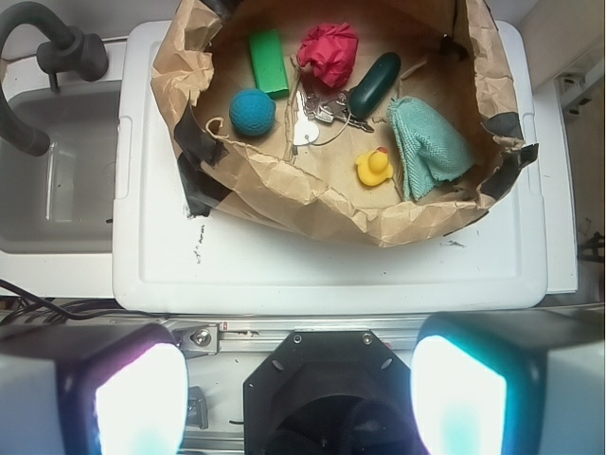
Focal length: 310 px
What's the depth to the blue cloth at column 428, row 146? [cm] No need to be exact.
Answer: 27 cm
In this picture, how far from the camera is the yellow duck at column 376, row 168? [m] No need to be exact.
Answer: 0.28 m
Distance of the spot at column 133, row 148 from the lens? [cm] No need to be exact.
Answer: 30 cm
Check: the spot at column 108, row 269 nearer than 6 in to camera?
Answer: nope
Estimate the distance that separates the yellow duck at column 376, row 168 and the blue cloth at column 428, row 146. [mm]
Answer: 47 mm
